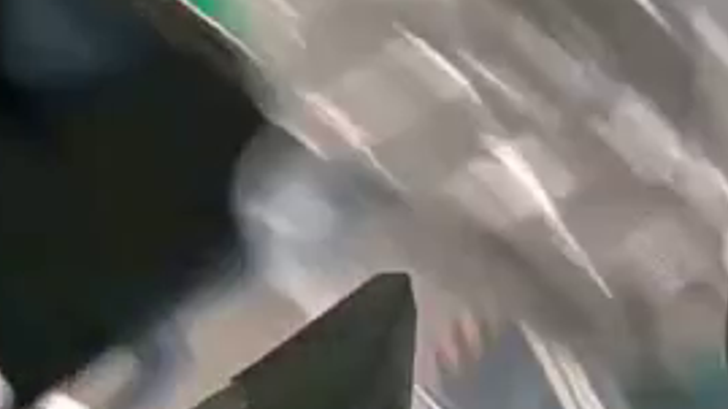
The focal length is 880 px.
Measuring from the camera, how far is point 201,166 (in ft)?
2.600

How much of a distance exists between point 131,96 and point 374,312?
28.46 inches

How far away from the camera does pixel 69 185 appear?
2.672 feet

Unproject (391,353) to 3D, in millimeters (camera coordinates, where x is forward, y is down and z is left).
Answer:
(90, 15, -3)

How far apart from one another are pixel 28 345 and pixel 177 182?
214 mm

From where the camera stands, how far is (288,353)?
0.084m

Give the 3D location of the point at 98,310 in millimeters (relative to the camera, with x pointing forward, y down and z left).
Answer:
(862, 96, 241)

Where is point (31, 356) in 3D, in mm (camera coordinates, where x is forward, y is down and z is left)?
(871, 139, 303)

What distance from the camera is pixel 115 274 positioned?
2.778ft

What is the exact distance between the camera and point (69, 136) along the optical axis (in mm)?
801

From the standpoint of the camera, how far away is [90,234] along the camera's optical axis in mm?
830

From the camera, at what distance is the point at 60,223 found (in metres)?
0.825

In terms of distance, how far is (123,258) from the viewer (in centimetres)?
84.1

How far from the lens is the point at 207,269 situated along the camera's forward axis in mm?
846
